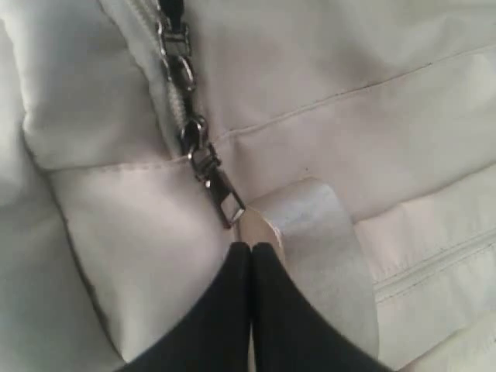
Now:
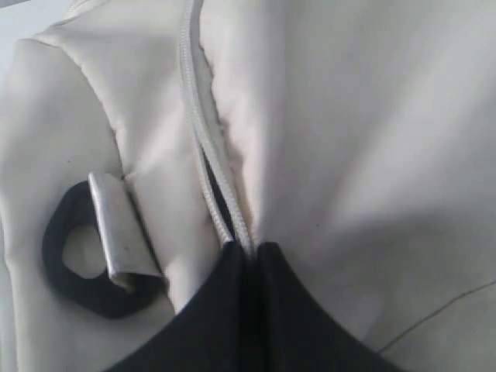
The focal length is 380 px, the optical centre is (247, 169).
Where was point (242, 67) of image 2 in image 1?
out of view
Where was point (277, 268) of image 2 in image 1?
on the gripper
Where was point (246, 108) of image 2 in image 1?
out of view
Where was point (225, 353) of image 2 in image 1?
on the gripper
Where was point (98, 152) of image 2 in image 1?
out of view
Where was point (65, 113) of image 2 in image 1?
out of view
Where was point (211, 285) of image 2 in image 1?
on the gripper
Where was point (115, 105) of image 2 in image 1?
out of view
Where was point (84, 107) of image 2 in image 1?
out of view
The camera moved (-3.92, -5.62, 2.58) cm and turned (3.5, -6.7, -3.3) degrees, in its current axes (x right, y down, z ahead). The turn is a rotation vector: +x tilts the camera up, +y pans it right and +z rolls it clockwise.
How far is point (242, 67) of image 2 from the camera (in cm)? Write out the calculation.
Same point in image 1: out of view, so can't triangulate
Estimated depth: about 14.5 cm
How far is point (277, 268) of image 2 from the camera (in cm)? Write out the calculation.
Same point in image 1: it moves with the camera, so can't triangulate
Estimated depth: about 9.7 cm
